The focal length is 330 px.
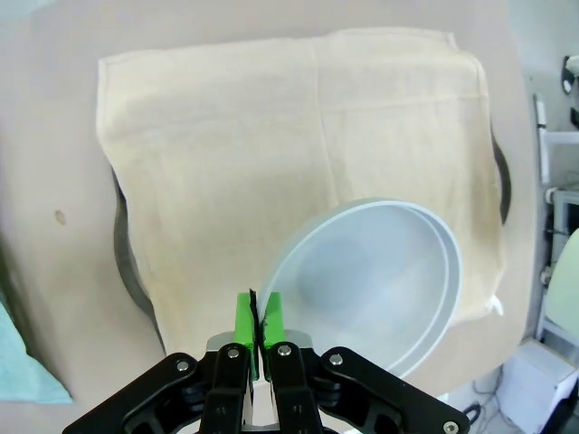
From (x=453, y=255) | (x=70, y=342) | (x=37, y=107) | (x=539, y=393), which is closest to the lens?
(x=453, y=255)

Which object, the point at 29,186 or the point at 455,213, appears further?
the point at 455,213

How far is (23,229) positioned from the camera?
0.274m

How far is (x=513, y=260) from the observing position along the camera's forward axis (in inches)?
15.07

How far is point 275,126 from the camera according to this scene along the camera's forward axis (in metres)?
0.296

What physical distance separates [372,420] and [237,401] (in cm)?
4.4

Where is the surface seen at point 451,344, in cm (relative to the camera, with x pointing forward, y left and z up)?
(38.9, -23.2, -16.6)

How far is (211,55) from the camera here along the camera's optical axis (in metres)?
0.279

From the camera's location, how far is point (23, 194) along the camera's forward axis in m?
0.268

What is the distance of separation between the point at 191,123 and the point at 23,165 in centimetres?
19.0

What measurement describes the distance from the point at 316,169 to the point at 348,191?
0.039 m

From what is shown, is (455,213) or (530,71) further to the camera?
(530,71)

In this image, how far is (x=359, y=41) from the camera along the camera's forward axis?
11.64 inches

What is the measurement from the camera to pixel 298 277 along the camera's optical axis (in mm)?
165

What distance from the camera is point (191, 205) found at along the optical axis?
0.293 metres

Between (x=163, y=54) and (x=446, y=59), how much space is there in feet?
0.973

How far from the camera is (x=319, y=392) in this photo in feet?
0.328

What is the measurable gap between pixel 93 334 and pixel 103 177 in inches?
6.75

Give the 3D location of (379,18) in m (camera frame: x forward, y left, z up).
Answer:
(0.296, -0.104, 0.222)

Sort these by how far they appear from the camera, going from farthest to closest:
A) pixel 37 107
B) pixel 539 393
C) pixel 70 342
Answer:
1. pixel 539 393
2. pixel 70 342
3. pixel 37 107

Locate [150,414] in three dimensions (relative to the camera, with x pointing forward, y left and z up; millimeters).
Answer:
(84, 41, -59)

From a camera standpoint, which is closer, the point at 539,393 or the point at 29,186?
the point at 29,186

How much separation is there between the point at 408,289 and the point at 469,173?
0.772 ft
